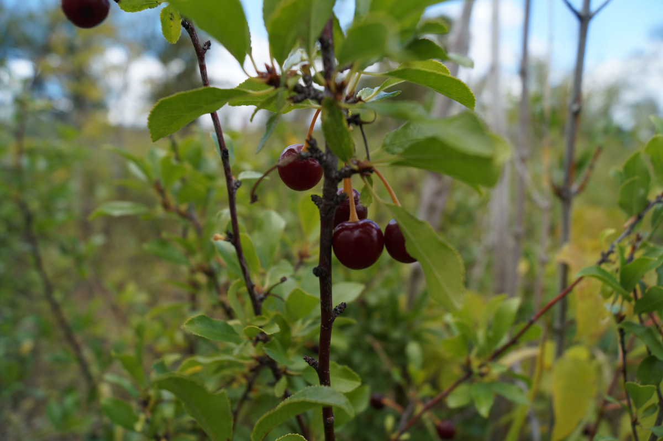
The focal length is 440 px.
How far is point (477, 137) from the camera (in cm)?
10.0
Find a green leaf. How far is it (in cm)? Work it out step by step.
Pixel: (450, 149)
Edge pixels: (384, 137), (508, 157)
Size in the image = √((508 - 384)² + (157 - 137)²) = 126 px
Real size ≈ 3.1 cm
Depth = focal length × real size / size in the image = 440 × 3.1 / 126 = 10.8 cm
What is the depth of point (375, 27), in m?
0.10
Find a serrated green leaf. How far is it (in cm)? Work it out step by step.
Pixel: (433, 258)
Edge pixels: (390, 204), (461, 303)
Size in the image = √((461 - 390)² + (303 - 204)²) = 122 px
Real size ≈ 3.4 cm
Depth = focal length × real size / size in the image = 440 × 3.4 / 122 = 12.3 cm
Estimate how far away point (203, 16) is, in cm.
11.6
